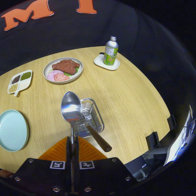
Checking: how far is the spot at (51,154) from the round wooden table at pixel (127,103)? Round it. -> My estimate is 13 in.
Checking: how far is the pale blue plate at pixel (11,130) from the small white tray at pixel (113,67)? Round it. -> My estimate is 24 in.
Checking: how far is the spot at (122,134) from the spot at (89,152)? Round it. -> My estimate is 10 in.
Checking: how far is the drink bottle at pixel (111,51) from the spot at (16,87)? Round it. -> My estimate is 21 in.
Checking: how far is the spot at (96,95) from the spot at (58,111)? Round it. -> My estimate is 6 in.
